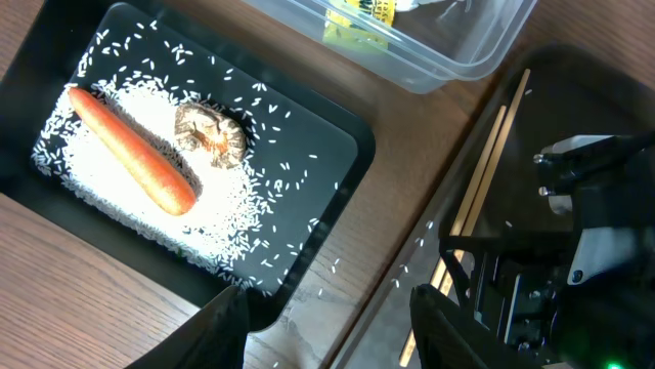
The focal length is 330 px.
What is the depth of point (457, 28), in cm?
28.4
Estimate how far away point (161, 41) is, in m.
0.285
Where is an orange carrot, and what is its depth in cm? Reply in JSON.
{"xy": [162, 182], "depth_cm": 26.0}
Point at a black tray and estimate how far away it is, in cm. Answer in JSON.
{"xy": [335, 132], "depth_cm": 28.6}
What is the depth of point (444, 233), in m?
0.289
